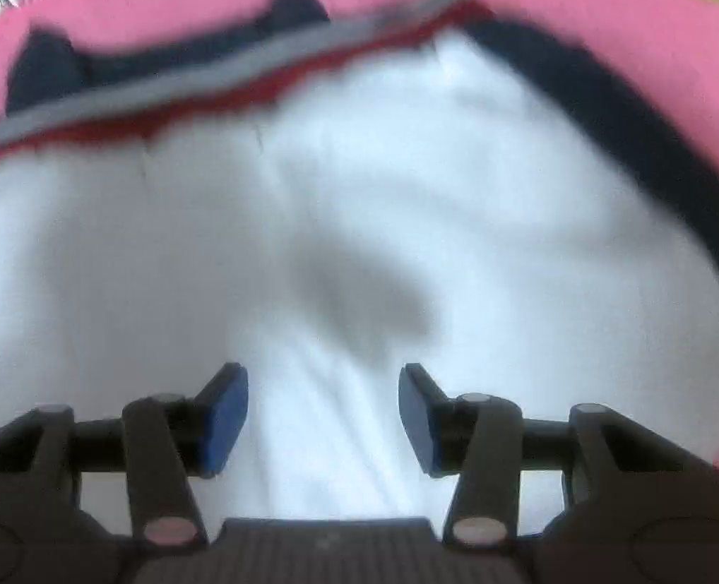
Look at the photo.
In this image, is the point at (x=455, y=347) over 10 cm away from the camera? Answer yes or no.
yes
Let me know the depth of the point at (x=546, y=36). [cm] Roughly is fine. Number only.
22
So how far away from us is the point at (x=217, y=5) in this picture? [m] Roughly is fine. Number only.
0.31
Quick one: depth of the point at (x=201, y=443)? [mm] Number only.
91
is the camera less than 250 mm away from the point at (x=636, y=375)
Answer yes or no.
yes
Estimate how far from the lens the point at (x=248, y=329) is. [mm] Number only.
195
